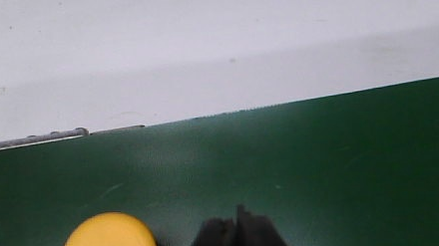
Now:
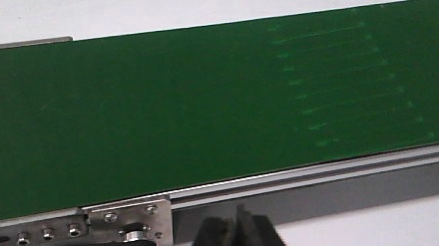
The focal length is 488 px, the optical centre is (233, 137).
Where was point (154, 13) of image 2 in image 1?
[180, 20]
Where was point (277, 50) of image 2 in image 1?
[350, 151]
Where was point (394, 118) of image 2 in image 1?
out of view
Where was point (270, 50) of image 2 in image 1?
[341, 151]
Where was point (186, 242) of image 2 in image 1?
out of view
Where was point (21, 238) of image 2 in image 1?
out of view
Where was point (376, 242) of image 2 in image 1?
out of view
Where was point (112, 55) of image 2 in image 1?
[140, 158]
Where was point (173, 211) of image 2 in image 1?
out of view
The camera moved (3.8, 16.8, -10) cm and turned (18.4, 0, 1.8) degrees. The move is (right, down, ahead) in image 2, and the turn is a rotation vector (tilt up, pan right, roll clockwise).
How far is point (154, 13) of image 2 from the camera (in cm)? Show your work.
Same point in image 1: (180, 20)
Lens distortion: small
Corrected for the turn = (180, 20) rotated by (-18.4, 0, -1.8) degrees = (180, 181)
Disparity in y = 181 - 13 = 168 px
Pixels from centre = 181 - 137 = 44 px
Depth = (focal length * move down - pixels from centre * move ahead) / disparity = (488 * 16.8 - 44 * (-10)) / 168 = (8198.4 - (-440)) / 168 = 8638.4 / 168 = 51.4 cm
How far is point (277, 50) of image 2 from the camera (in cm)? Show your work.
Same point in image 1: (350, 151)
Lens distortion: small
Corrected for the turn = (350, 151) rotated by (-18.4, 0, -1.8) degrees = (360, 311)
Disparity in y = 311 - 50 = 261 px
Pixels from centre = 311 - 137 = 174 px
Depth = (focal length * move down - pixels from centre * move ahead) / disparity = (488 * 16.8 - 174 * (-10)) / 261 = (8198.4 - (-1740)) / 261 = 9938.4 / 261 = 38.1 cm
